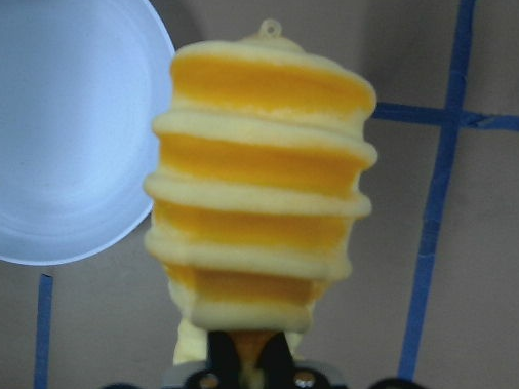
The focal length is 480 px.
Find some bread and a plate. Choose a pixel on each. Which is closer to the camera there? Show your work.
Bread: pixel (263, 190), depth ≈ 12.4 cm
Plate: pixel (21, 99), depth ≈ 31.9 cm
Comparison: 12.4 < 31.9
Closer to the camera: bread
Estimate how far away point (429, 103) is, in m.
0.281
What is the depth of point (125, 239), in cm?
32.3
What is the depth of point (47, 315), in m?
0.340
